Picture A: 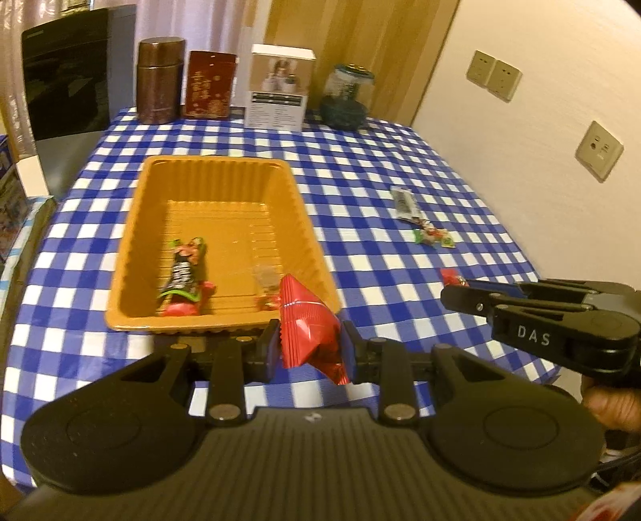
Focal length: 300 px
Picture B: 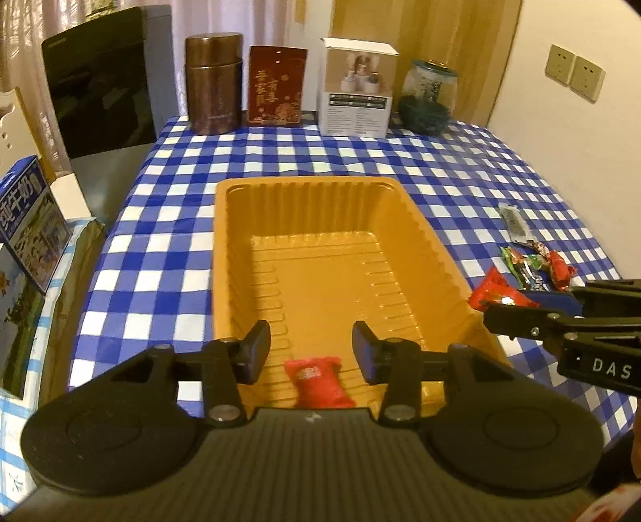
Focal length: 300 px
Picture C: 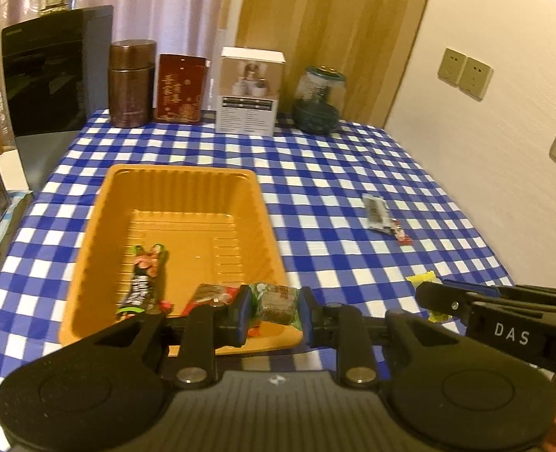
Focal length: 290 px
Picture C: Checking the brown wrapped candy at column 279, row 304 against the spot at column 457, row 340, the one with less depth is the spot at column 457, row 340.
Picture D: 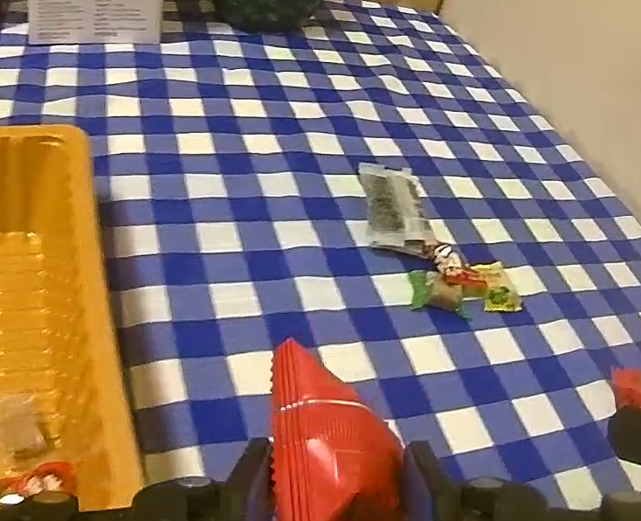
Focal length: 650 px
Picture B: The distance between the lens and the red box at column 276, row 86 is 20 inches.
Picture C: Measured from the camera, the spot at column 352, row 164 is 25 inches away.
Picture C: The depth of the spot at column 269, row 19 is 22 inches.
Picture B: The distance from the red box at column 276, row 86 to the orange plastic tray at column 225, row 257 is 16 inches.
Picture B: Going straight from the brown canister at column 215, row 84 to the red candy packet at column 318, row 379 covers 20 inches.
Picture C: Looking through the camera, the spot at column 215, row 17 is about 46 inches away.
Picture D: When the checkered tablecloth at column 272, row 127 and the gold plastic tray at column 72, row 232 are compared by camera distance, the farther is the checkered tablecloth.
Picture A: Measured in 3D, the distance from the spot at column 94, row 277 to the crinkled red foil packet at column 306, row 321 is 12 inches.
